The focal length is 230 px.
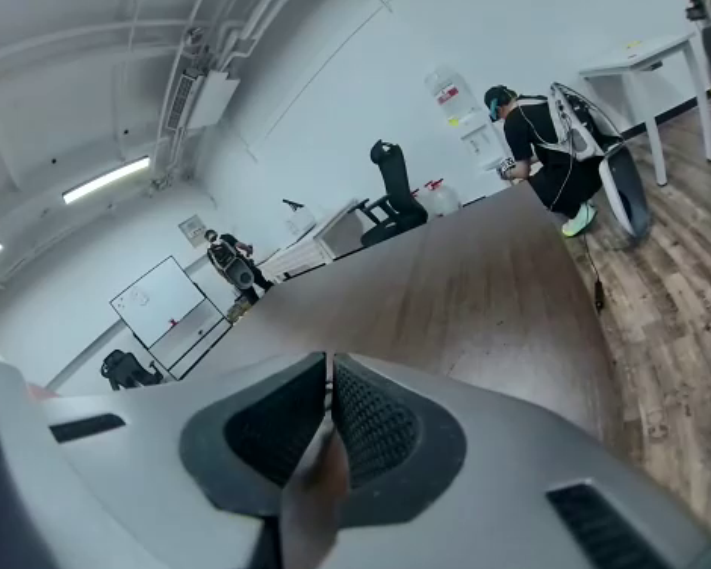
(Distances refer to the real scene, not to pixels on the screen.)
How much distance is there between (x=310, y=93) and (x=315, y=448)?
2865 mm

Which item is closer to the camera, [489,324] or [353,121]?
[489,324]

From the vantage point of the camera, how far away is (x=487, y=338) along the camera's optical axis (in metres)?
0.261

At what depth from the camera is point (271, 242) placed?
386.4 cm

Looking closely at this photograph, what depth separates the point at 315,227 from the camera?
243.7 centimetres

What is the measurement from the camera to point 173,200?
3.358m

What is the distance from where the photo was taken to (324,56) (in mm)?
1624

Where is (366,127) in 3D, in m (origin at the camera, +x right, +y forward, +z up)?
(0.147, 1.999, 1.579)

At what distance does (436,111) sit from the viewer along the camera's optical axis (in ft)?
5.409

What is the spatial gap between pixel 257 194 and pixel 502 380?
3806mm

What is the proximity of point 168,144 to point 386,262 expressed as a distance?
410.2 centimetres

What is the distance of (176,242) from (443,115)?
14.746ft

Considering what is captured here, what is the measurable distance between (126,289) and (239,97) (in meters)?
3.250

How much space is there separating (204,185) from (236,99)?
2097 millimetres

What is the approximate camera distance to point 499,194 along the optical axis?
18.73 inches

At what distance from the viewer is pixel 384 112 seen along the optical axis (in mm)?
1831

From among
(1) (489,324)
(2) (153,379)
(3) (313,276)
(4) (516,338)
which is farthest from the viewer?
(2) (153,379)

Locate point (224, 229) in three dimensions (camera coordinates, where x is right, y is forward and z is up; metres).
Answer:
(-2.656, 4.106, 1.064)

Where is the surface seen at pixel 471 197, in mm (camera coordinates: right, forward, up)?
(1155, 2040, 814)

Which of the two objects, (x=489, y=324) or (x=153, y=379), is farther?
(x=153, y=379)

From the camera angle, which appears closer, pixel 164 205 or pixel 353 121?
pixel 353 121

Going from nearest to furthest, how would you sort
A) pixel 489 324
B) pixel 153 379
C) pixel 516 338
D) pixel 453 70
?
pixel 516 338
pixel 489 324
pixel 453 70
pixel 153 379

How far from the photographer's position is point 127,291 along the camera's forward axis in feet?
8.015
